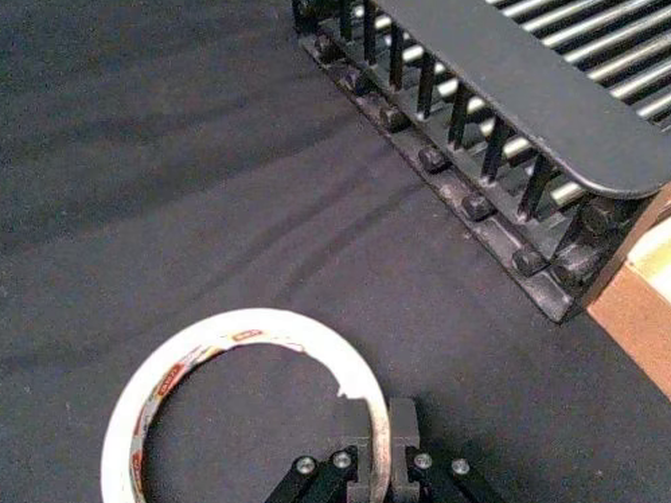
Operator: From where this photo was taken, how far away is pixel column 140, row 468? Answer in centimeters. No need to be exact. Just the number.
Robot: 18
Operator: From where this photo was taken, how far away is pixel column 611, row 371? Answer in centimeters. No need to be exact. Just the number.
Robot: 19
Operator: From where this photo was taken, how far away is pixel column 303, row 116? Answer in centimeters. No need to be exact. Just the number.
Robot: 27
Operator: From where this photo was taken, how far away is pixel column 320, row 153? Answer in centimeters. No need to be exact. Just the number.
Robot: 25
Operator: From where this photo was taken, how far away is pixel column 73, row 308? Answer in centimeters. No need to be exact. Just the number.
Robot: 22
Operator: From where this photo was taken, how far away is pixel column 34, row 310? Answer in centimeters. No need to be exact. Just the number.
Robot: 22
